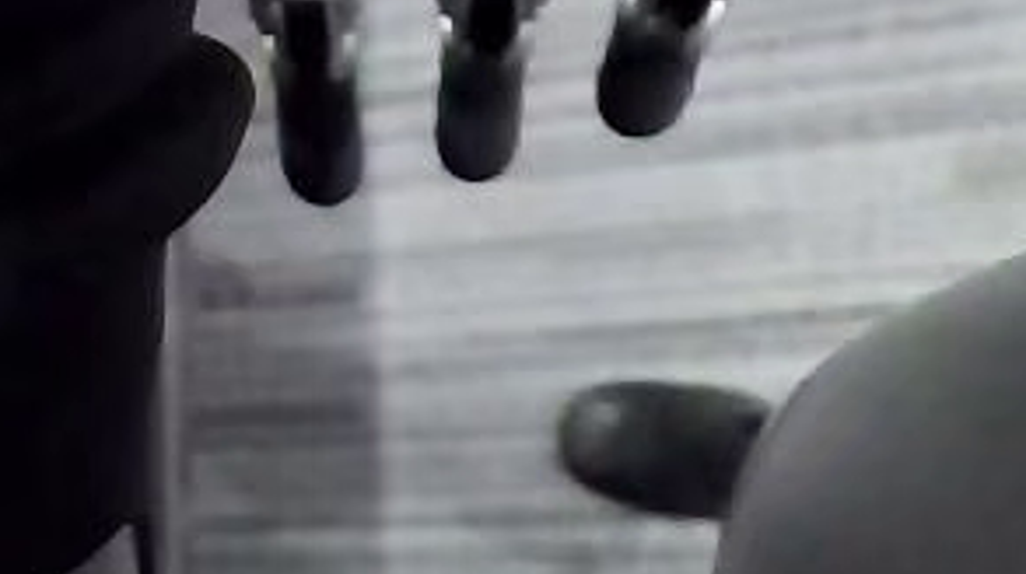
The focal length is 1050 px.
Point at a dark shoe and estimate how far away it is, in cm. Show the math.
Pixel: (663, 449)
Opposite edges: (650, 513), (669, 381)
Size in the image = √((669 − 650)² + (513 − 381)²) = 133 px
Real size ≈ 7.0 cm
Depth = focal length × real size ÷ size in the image = 1050 × 7.0 ÷ 133 = 55.3 cm
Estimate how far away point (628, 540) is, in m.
0.561
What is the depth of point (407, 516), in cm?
59.7
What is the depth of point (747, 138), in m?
0.557
